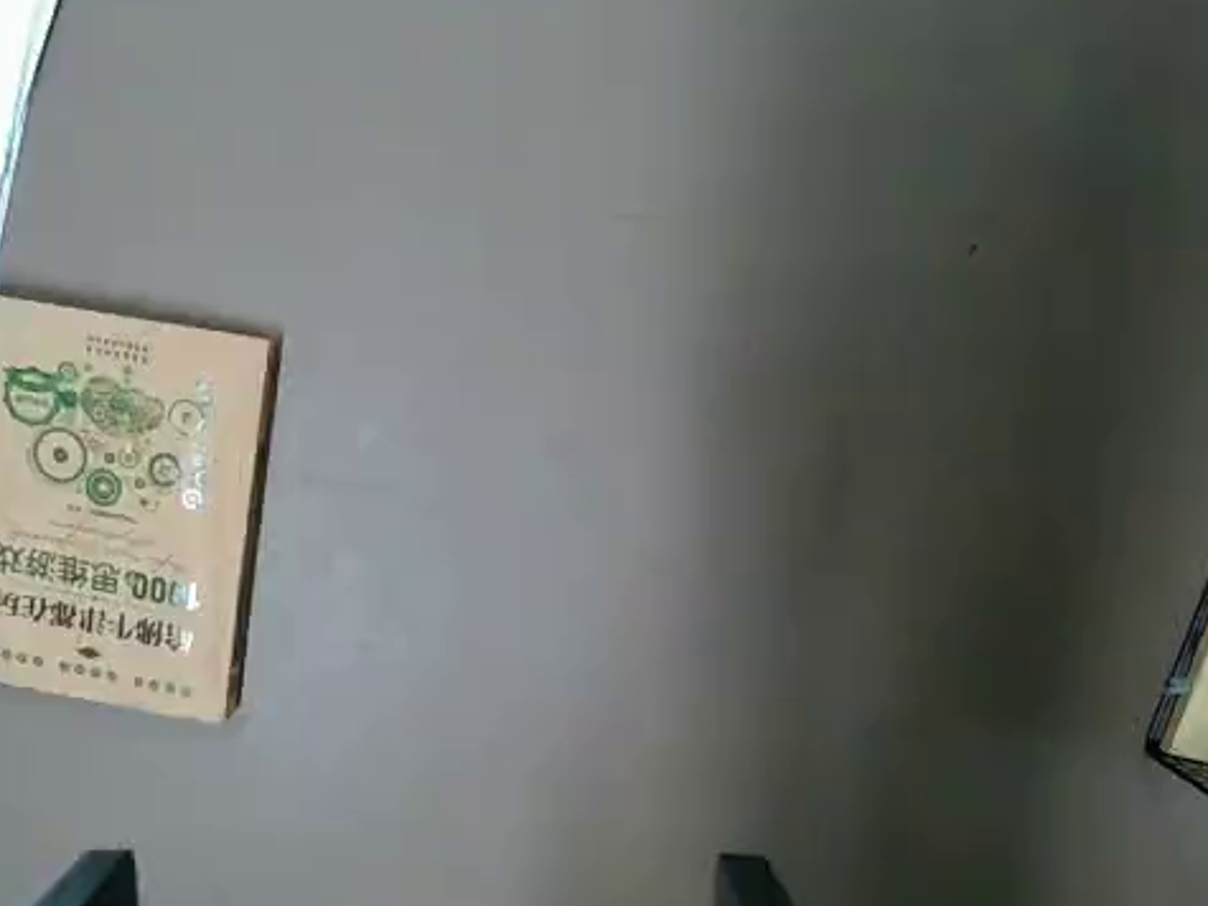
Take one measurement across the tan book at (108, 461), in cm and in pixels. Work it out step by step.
True span ≈ 22.8 cm
Opposite edges: (84, 699), (124, 319)
Span in the image = √((124 - 84)² + (699 - 319)²) = 382 px
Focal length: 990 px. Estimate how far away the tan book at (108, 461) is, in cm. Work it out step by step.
Depth = focal length · true span / span in the image = 990 · 22.8 / 382 = 59.1 cm
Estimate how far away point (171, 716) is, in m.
0.611
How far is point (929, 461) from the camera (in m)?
0.552
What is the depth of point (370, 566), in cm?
58.3
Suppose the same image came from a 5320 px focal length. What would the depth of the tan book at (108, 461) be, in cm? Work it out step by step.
Depth = focal length · true span / span in the image = 5320 · 22.8 / 382 = 317.5 cm
